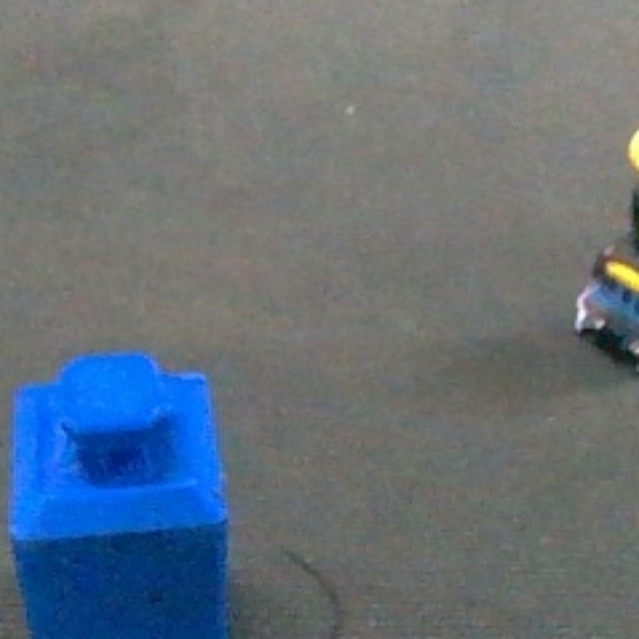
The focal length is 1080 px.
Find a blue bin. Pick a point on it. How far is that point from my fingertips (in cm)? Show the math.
Where the fingertips would meet: pixel (322, 579), depth ≈ 10.0 cm
Blue bin: pixel (118, 514), depth ≈ 22.6 cm
Forward = object depth - fingertip depth = 22.6 - 10.0 = 12.6 cm
Right of the fingertips ≈ -3.2 cm
Down from the fingertips ≈ 1.5 cm
Distance = √(forward² + right² + down²) = √(12.6² + (-3.2)² + 1.5²) = 13.1 cm
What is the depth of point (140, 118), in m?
0.502
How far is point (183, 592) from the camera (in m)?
0.240
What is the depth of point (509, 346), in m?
0.377
